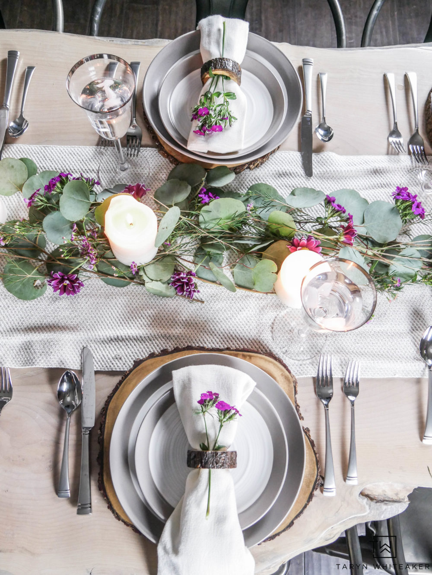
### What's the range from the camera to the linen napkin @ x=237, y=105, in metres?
0.831 m

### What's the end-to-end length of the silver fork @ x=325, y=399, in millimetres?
206 mm

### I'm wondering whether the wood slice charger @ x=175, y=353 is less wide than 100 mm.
no

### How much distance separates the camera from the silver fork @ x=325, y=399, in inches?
32.2 in

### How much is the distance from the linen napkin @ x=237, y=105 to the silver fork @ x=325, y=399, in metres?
0.452 m

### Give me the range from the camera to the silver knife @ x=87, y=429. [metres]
0.790 m

